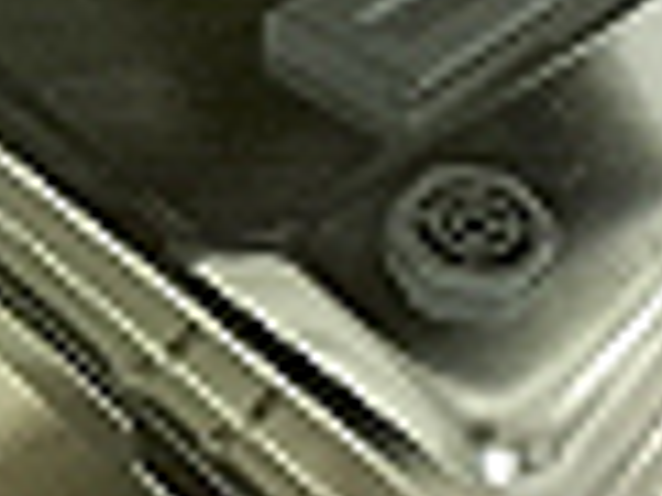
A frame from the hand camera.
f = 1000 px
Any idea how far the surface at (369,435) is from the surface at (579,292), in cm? The distance from the surface at (369,435) to the surface at (579,292) is 9 centimetres.
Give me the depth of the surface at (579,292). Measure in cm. The camera sees the surface at (579,292) at a depth of 31 centimetres.
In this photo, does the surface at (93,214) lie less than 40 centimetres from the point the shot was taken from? yes
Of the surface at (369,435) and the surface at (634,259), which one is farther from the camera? Of the surface at (634,259) and the surface at (369,435), the one with the larger depth is the surface at (634,259).
